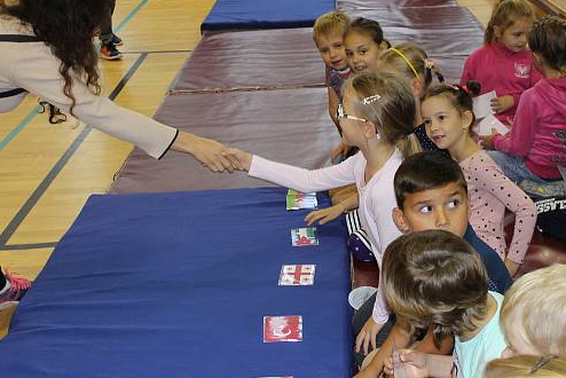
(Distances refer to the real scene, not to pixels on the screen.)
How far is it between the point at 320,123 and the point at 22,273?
199 cm

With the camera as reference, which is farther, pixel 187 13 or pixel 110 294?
pixel 187 13

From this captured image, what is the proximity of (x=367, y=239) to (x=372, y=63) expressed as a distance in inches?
38.2

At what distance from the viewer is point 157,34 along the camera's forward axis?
8551 mm

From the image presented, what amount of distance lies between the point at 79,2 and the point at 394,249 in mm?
1510

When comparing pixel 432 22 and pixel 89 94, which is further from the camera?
pixel 432 22

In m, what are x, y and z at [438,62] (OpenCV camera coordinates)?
(1.10, -0.90, 5.97)

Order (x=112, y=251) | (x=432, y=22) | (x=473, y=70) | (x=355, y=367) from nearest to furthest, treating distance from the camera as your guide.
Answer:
(x=355, y=367), (x=112, y=251), (x=473, y=70), (x=432, y=22)

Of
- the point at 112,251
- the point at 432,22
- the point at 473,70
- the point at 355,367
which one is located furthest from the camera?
the point at 432,22

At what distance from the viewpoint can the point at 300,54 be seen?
660 cm

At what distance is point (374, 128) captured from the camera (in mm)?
2965

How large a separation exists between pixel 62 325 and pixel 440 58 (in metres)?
3.81

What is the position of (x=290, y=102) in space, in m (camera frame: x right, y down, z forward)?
(0.05, -0.57, 5.50)

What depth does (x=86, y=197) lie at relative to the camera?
485cm

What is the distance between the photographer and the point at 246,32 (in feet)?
24.2

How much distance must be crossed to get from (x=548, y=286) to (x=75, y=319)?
1874 mm

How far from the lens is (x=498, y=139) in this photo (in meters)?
4.11

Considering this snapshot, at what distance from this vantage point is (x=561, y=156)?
12.5 ft

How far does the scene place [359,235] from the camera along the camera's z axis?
3.54m

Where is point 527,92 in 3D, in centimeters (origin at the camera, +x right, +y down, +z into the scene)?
(110, -44, 380)

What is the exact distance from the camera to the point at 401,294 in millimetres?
2116

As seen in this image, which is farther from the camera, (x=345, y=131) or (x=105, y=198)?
(x=105, y=198)

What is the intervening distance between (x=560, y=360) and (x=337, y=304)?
156 cm
